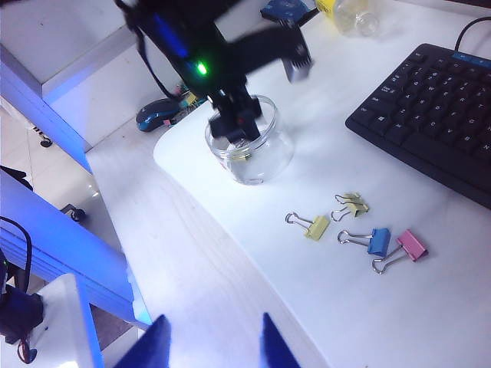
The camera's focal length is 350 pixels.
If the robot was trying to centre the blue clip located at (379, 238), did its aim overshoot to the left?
Yes.
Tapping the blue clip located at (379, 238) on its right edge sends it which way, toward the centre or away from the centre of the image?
Toward the centre.
